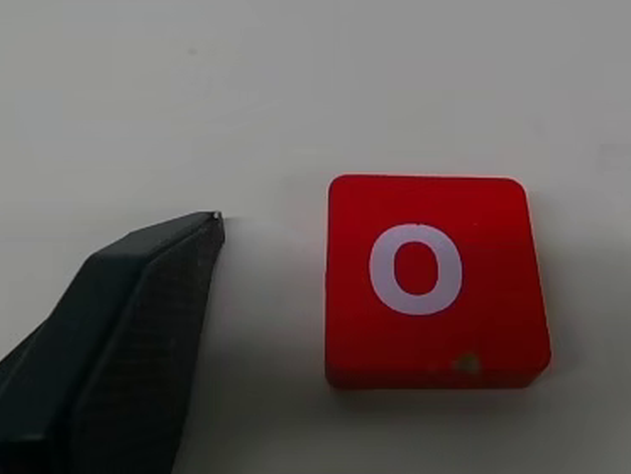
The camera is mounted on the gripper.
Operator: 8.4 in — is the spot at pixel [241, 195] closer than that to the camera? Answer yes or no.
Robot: Yes.
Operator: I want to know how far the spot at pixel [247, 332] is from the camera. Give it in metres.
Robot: 0.104 m.
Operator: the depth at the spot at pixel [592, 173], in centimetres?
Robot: 11.6 cm.
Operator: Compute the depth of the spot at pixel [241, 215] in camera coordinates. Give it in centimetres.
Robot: 11.1 cm.
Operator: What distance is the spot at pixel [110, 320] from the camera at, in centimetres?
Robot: 6.9 cm.
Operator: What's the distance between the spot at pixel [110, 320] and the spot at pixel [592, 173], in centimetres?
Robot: 8.7 cm.
